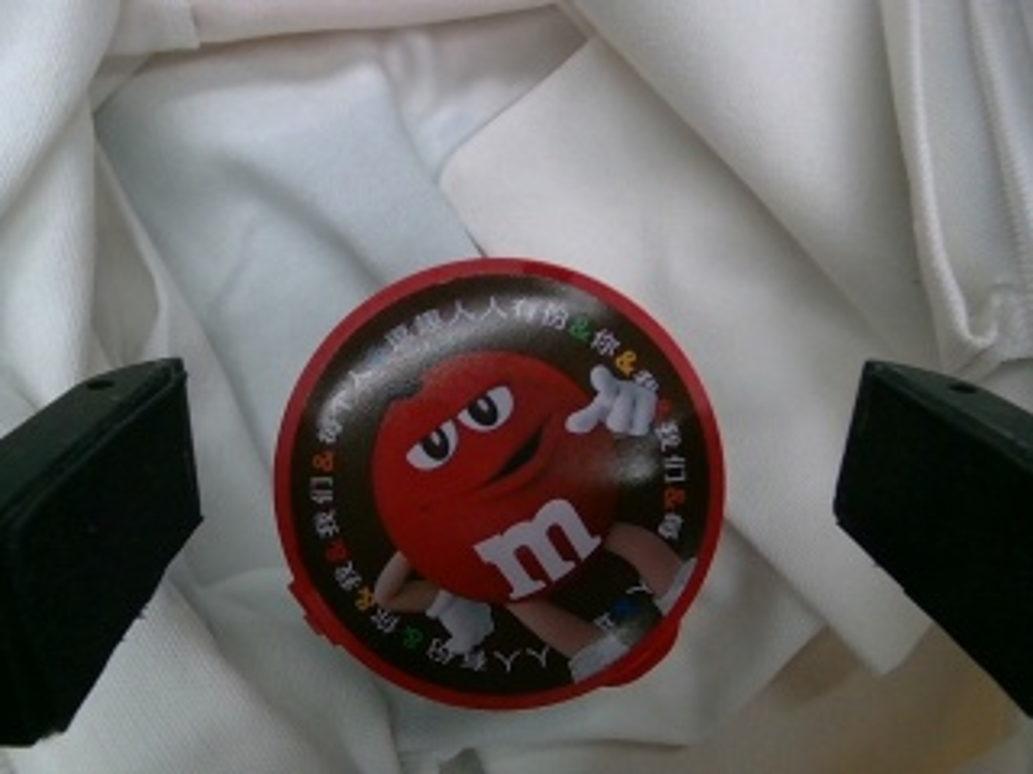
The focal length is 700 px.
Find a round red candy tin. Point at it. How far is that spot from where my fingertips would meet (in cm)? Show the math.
Where the fingertips would meet: at (534, 399), depth: about 11.2 cm
Round red candy tin: at (501, 456), depth: about 9.7 cm
Ahead = object depth - fingertip depth = 9.7 - 11.2 = -1.5 cm
Right of the fingertips: about -0.6 cm
Down from the fingertips: about 0.8 cm
Straight-line distance = sqrt(ahead^2 + right^2 + down^2) = sqrt((-1.5)^2 + (-0.6)^2 + 0.8^2) = 1.8 cm
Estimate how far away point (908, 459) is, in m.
0.081
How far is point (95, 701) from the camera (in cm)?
11.4
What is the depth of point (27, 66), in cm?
13.3
